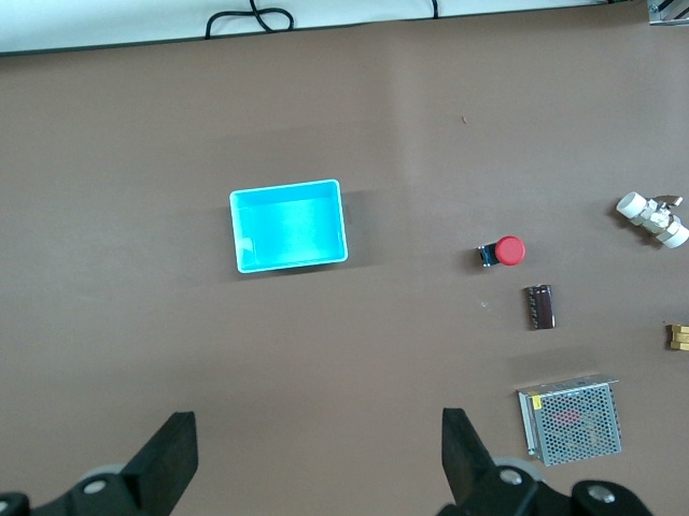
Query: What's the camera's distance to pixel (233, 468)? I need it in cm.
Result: About 60.4 cm.
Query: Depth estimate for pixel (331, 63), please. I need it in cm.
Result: The camera is 62.0 cm from pixel (331, 63).
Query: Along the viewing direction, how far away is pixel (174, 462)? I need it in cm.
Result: Around 13.0 cm.
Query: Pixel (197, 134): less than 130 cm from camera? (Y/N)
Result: Y
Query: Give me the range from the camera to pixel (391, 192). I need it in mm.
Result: About 615 mm.
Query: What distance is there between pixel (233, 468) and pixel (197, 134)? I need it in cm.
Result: approx 49.3 cm
